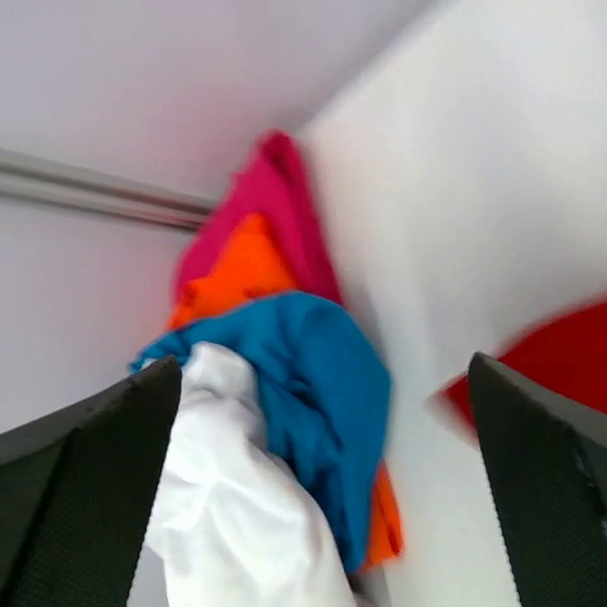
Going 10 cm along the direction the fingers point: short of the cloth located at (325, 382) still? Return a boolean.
false
